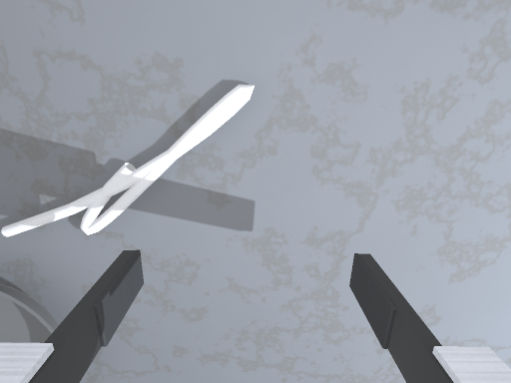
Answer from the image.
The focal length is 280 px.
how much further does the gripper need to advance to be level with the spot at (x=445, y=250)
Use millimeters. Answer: 31 mm.
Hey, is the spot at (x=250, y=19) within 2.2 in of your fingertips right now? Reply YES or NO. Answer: NO.
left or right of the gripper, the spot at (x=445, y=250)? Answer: Right.
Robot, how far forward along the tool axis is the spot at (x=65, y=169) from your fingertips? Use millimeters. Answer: 42 mm.
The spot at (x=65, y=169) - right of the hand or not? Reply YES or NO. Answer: NO.
